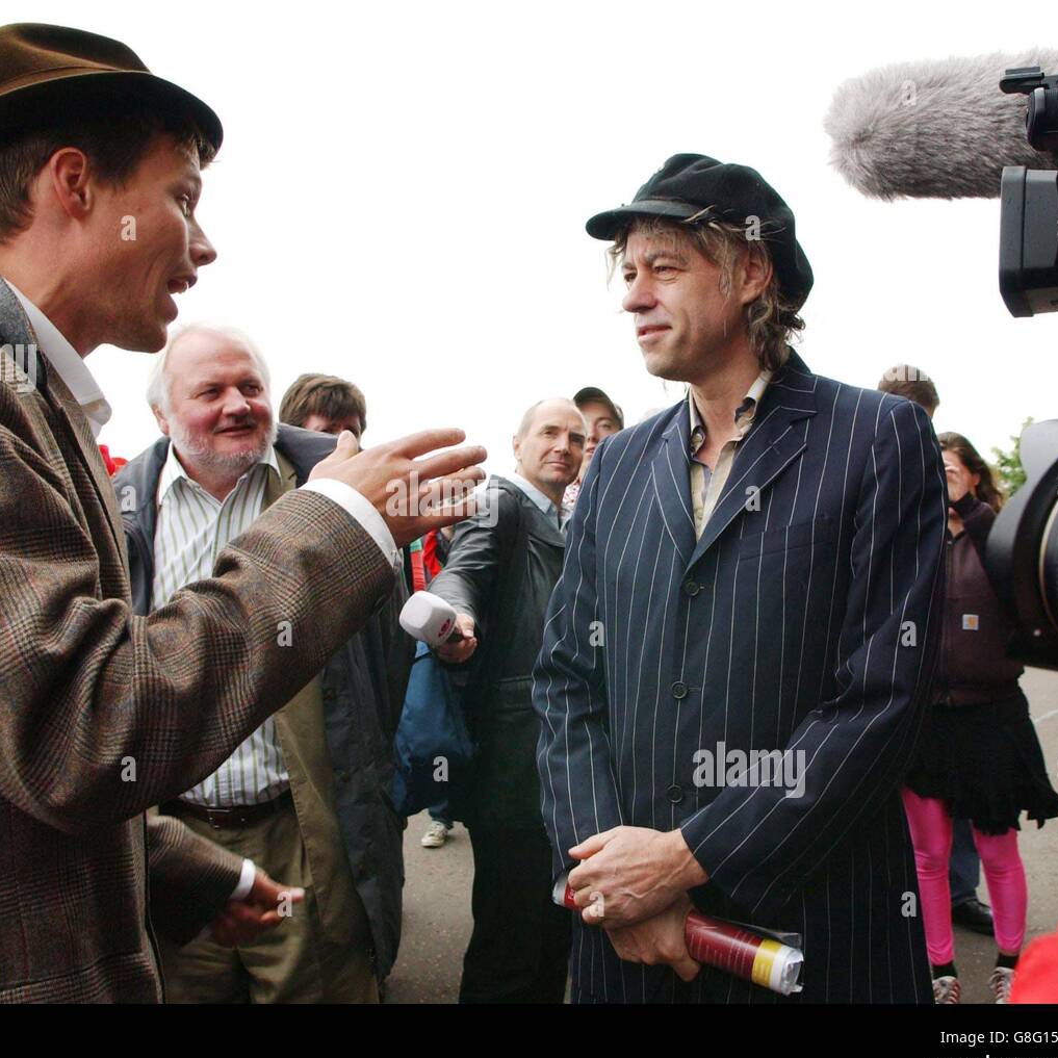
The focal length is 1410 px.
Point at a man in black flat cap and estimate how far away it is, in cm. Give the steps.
Location: (743, 627)
Endpoints: (736, 168), (743, 999)
Size in the image = sqrt((743 - 736)^2 + (999 - 168)^2) = 831 px
Real size ≈ 100.9 cm
Depth = focal length * real size / size in the image = 1410 * 100.9 / 831 = 171.2 cm
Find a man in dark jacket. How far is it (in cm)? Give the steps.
Location: (308, 739)
Endpoints: (200, 328), (335, 998)
Size in the image = sqrt((335 - 200)^2 + (998 - 328)^2) = 683 px
Real size ≈ 106.3 cm
Depth = focal length * real size / size in the image = 1410 * 106.3 / 683 = 219.4 cm
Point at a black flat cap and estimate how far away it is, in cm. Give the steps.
Location: (722, 204)
Endpoints: (644, 185), (806, 256)
Size in the image = sqrt((806 - 644)^2 + (256 - 185)^2) = 177 px
Real size ≈ 23.0 cm
Depth = focal length * real size / size in the image = 1410 * 23.0 / 177 = 183.2 cm
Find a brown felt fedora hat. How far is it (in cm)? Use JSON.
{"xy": [31, 99], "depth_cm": 141.6}
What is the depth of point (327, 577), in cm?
129.8
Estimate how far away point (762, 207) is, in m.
1.828
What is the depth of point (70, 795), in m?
1.226
